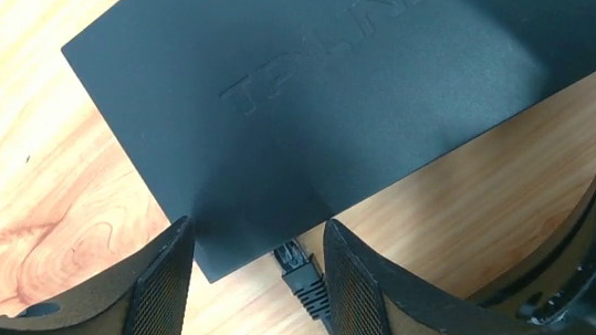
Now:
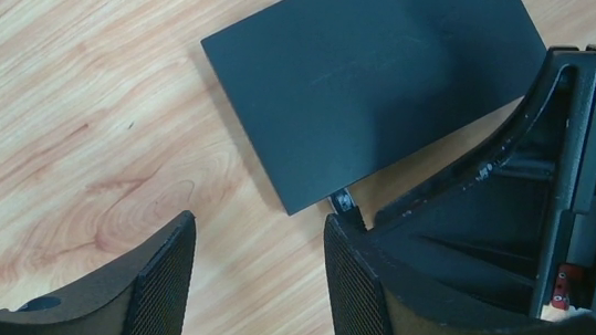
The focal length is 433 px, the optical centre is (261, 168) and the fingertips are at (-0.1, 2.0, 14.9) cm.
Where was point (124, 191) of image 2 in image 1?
[36, 238]
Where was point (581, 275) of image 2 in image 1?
out of view
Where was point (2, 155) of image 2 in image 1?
out of view
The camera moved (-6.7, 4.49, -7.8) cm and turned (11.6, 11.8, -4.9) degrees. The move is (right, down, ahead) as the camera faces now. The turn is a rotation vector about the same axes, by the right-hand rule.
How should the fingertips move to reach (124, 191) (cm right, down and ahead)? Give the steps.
In image 1: (36, 238)
Lens distortion: small
Corrected for the turn = (36, 238) rotated by (-11.6, -11.8, 4.9) degrees = (-122, 322)
Parallax in x = -122 - 124 = -246 px
Pixels from centre = -122 - 261 = -383 px
Depth = (focal length * move right - pixels from centre * move ahead) / parallax = (433 * (-6.7) - (-383) * (-7.8)) / (-246) = (-2901.1 - 2987.4) / (-246) = -5888.5 / (-246) = 23.9 cm
Right of the camera = (x - centre x) * depth / focal length = (124 - 261) * 23.9 / 433 = -7.6 cm
Down from the camera = (y - centre y) * depth / focal length = (191 - 168) * 23.9 / 433 = 1.3 cm
From the fingertips = (right, down, depth) - fingertips = (-7.6, 1.3, 23.9) - (-0.1, 2.0, 14.9) = (-7.5, -0.7, 9.0) cm
Between the fingers? no
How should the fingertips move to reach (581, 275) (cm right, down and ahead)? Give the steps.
In image 1: out of view, so can't triangulate
Estimated depth ≈ 14.9 cm
Right of the camera ≈ 11.2 cm
Down from the camera ≈ 3.7 cm
From the fingertips = (right, down, depth) - fingertips = (11.2, 3.7, 14.9) - (-0.1, 2.0, 14.9) = (11.3, 1.7, 0.0) cm
Between the fingers? no
